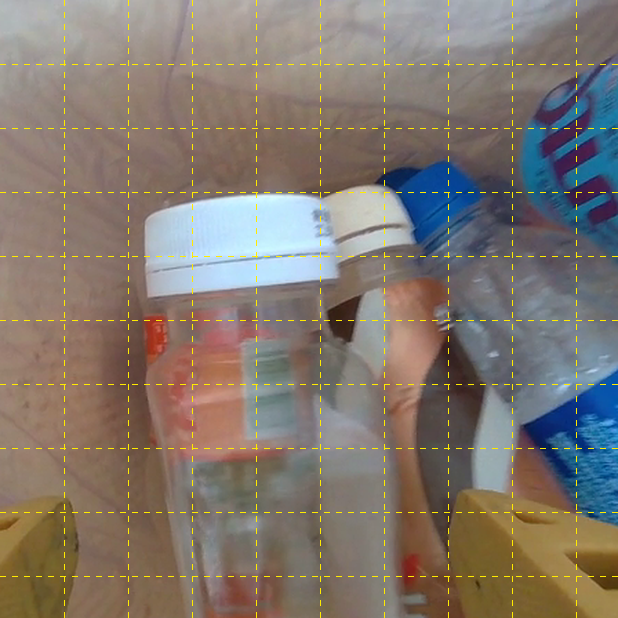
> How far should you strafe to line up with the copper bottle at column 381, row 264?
It's 2.9 cm to the right.
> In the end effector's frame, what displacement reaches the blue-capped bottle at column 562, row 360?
Looks like 7.1 cm to the right, 0.8 cm up and 4.3 cm forward.
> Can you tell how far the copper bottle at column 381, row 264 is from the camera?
It's roughly 13.0 cm from the lens.
